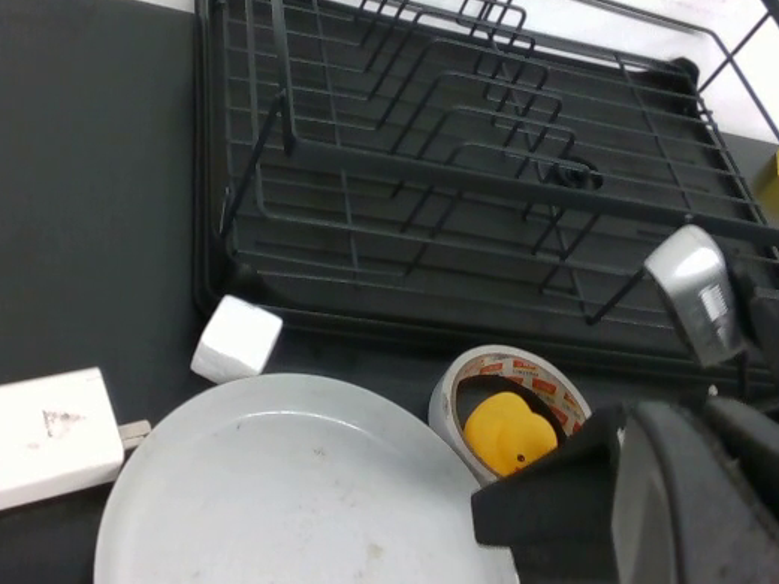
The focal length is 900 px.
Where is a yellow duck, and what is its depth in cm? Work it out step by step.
Pixel: (512, 415)
Opposite edges: (475, 454), (537, 412)
Apparent span = √((537 - 475)² + (454 - 412)²) = 75 px
Real span ≈ 4.1 cm
Depth = focal length × real span / apparent span = 900 × 4.1 / 75 = 49.2 cm
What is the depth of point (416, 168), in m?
0.417
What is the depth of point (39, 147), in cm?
53.9
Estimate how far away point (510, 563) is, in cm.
43.3
